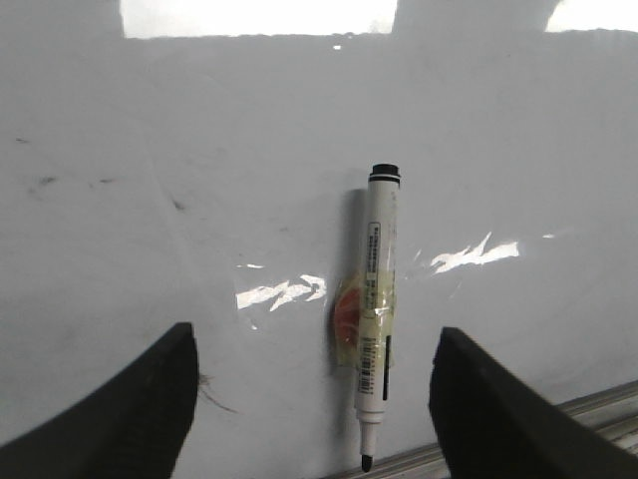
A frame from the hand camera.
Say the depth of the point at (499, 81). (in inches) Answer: about 11.2 inches
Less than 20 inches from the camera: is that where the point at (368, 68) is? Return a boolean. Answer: true
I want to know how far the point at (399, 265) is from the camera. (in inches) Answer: about 10.0 inches
